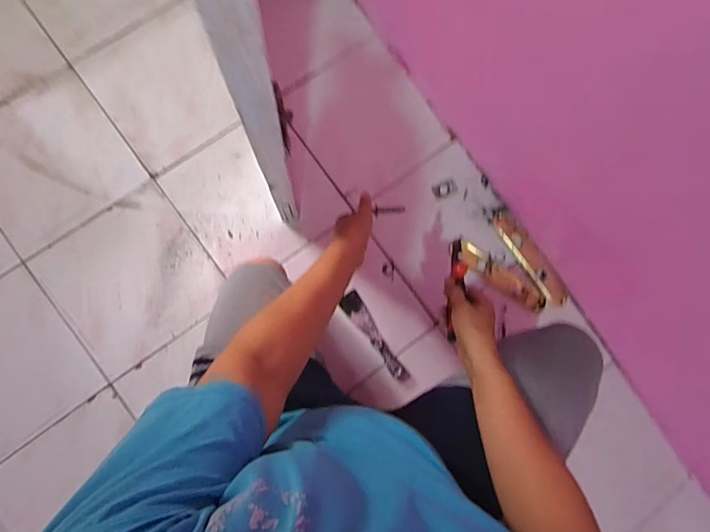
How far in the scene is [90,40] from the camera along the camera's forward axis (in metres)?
0.919

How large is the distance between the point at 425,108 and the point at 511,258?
1.248 feet

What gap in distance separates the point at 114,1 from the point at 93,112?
23.7cm

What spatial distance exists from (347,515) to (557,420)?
39.5 cm

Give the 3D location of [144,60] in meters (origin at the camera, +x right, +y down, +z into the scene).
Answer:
(-0.451, -0.440, 0.913)

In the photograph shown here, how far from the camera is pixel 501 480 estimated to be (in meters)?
0.514

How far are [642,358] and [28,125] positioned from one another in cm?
135.3

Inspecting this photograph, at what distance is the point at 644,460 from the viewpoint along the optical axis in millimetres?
905

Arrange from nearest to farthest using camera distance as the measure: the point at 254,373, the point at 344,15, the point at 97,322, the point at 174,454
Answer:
the point at 174,454 < the point at 254,373 < the point at 97,322 < the point at 344,15

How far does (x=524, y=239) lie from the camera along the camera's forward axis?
93.7 centimetres

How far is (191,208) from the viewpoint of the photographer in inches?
35.58

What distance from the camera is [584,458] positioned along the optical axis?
3.161 feet

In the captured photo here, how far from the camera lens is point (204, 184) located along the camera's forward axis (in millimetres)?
911

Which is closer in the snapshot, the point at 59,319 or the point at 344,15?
the point at 59,319

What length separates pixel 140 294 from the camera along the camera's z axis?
2.871 feet

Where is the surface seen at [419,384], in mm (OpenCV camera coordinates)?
(133, 245, 882)

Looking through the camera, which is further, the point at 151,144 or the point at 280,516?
the point at 151,144

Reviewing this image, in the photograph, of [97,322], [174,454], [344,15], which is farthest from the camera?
[344,15]

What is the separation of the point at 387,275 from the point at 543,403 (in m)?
0.416

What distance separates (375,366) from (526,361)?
1.154 feet

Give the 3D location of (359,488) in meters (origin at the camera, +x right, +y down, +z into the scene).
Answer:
(0.003, 0.176, 0.337)

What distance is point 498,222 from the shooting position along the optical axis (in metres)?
0.947

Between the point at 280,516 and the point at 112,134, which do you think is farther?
the point at 112,134
